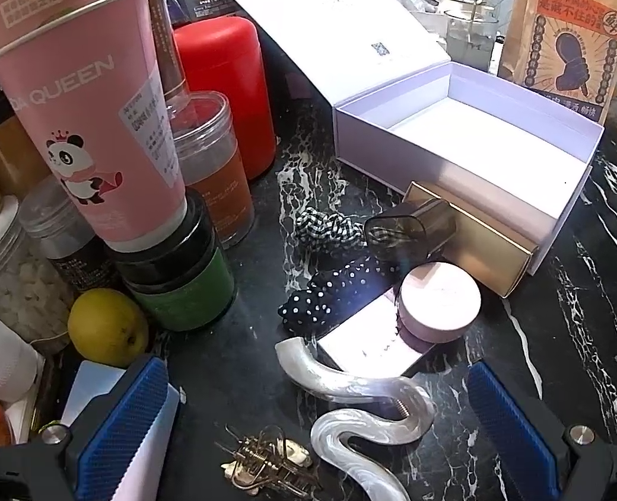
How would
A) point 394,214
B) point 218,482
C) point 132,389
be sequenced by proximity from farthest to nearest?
1. point 394,214
2. point 218,482
3. point 132,389

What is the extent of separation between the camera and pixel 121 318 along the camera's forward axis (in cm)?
20.6

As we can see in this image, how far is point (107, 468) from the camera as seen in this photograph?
6.5 centimetres

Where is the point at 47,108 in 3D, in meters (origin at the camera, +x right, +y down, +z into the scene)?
(-0.107, -0.058, 0.113)

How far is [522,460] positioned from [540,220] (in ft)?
0.669

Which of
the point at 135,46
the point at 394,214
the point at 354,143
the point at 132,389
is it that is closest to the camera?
the point at 132,389

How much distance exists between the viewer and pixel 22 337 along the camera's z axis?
8.07 inches

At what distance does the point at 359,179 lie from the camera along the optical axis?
1.130 feet

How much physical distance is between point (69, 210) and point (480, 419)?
0.236 m

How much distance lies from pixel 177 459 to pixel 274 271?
0.155 m

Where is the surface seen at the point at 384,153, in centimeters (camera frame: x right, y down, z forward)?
(6.7, -8.7, 31.3)

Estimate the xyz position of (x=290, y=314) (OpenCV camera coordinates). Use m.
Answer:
(-0.012, 0.041, 0.230)

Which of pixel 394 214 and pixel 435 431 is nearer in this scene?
pixel 435 431

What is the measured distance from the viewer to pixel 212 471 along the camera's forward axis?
0.594 ft

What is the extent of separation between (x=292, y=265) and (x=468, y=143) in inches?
9.88

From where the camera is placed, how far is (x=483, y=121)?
15.84 inches

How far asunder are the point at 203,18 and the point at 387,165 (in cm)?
27.3

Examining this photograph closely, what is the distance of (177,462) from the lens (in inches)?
7.27

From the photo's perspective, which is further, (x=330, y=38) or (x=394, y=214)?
(x=330, y=38)

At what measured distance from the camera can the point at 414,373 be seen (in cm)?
21.3

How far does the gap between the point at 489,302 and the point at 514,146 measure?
229 millimetres

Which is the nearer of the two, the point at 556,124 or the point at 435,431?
the point at 435,431

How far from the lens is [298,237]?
27.9cm
